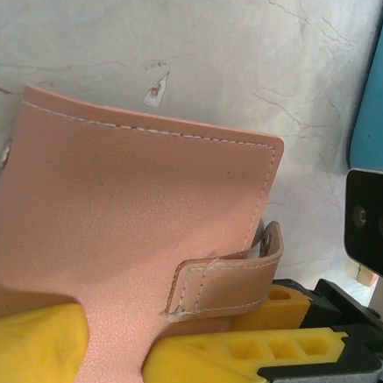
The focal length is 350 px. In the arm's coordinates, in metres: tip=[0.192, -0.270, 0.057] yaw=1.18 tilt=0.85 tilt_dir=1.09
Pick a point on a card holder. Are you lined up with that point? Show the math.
Card holder: at (128, 212)
Spot straight below the gripper: (183, 277)
Offset right in the picture ≈ -0.011 m
Offset up in the picture ≈ 0.028 m
Picture right, in the arm's axes = (cos(yaw), sin(yaw)) = (cos(1.18), sin(1.18)) = (0.381, 0.925)
Picture up, in the arm's axes = (-sin(yaw), cos(yaw)) = (-0.925, 0.381)
Move = offset right × picture right + offset up × picture up = -0.011 × (0.381, 0.925) + 0.028 × (-0.925, 0.381) = (-0.030, 0.000) m
Target = tip + move = (0.192, -0.270) + (-0.030, 0.000) = (0.162, -0.270) m
Distance to move = √((-0.030)² + 0.000²) = 0.030 m
Lined up (within 0.02 m)? 0.030 ≥ 0.02, so no
